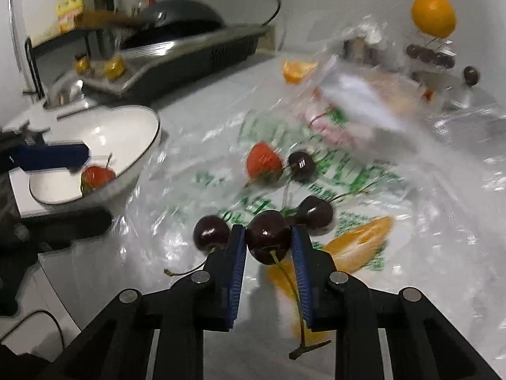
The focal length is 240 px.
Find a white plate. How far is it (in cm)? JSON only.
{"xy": [126, 132], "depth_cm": 28.1}
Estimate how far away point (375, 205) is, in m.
0.197
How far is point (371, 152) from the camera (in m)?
0.212
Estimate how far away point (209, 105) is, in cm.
35.6
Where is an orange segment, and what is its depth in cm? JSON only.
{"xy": [294, 70], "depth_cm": 35.3}
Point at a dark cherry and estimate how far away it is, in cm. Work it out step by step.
Position in the image: (268, 232)
Edges: (257, 215), (280, 260)
Apparent span = sqrt((280 - 257)**2 + (260 - 215)**2) = 51 px
Actual span ~ 2.6 cm
Depth = focal length * actual span / apparent span = 240 * 2.6 / 51 = 12.2 cm
